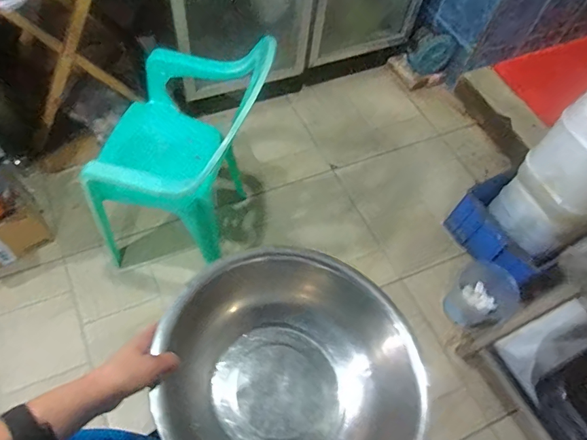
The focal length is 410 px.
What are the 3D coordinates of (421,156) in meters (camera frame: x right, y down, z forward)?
(0.580, -0.279, 1.959)

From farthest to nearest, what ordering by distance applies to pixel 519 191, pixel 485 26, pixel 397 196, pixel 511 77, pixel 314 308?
pixel 511 77 > pixel 485 26 > pixel 397 196 > pixel 519 191 > pixel 314 308

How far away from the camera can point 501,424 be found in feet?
4.470

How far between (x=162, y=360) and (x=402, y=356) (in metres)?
0.343

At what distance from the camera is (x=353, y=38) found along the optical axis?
80.59 inches

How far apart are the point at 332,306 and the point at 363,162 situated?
4.305 feet

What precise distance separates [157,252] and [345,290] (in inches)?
42.46

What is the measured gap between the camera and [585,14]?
6.686 feet

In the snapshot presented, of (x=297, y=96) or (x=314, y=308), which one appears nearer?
(x=314, y=308)

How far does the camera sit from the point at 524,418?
1329 mm

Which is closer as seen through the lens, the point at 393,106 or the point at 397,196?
the point at 397,196

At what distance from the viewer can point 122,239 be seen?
1581mm

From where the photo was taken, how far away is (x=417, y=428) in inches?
20.86

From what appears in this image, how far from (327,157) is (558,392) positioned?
4.012 feet

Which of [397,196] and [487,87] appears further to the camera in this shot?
[487,87]

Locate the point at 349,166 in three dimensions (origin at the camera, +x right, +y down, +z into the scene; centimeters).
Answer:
(24.3, -22.8, 187.3)

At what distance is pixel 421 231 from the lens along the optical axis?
171.2cm

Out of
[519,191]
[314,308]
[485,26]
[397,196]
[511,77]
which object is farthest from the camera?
[511,77]

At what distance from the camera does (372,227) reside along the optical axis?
1.703 metres

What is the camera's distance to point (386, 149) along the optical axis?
1.970 meters

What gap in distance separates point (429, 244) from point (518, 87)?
1130 mm

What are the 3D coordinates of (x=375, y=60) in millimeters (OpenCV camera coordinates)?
(396, -772, 2153)

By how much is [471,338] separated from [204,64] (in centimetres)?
129.9
